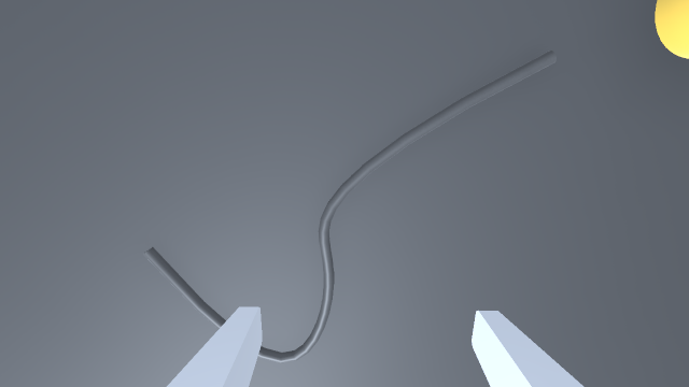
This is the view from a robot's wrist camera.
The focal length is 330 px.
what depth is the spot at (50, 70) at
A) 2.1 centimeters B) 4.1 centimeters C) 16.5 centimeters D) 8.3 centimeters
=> C)
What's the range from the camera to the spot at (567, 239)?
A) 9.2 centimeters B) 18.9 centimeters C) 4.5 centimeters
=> B)
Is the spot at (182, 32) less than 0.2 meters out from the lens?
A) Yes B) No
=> A)
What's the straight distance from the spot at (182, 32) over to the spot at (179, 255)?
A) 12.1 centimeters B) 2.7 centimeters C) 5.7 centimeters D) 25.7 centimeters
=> A)
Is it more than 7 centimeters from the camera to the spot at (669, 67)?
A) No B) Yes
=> B)
